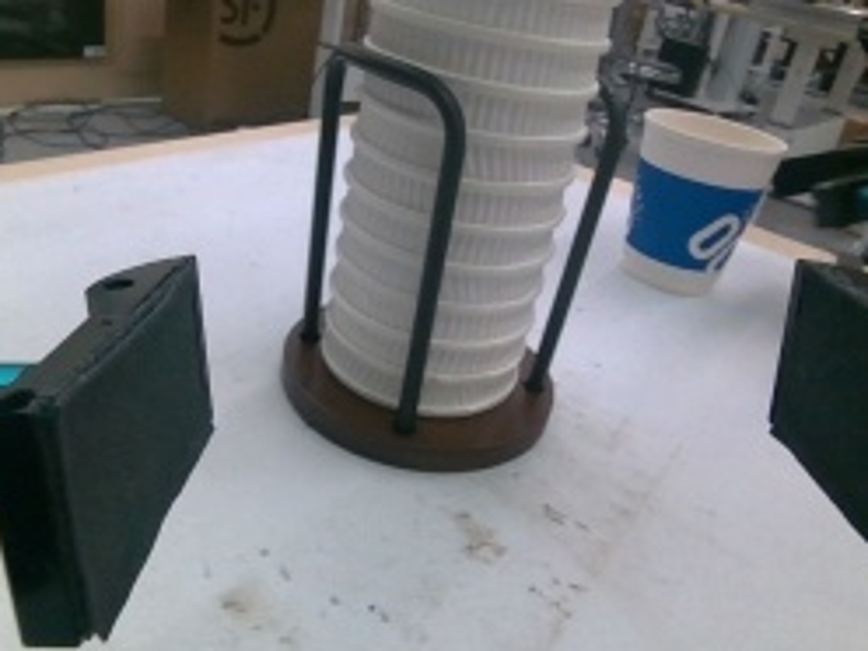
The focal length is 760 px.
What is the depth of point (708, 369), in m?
0.365
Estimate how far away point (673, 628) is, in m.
0.215
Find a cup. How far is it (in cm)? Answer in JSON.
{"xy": [708, 162], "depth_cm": 40.1}
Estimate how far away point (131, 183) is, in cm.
44.2
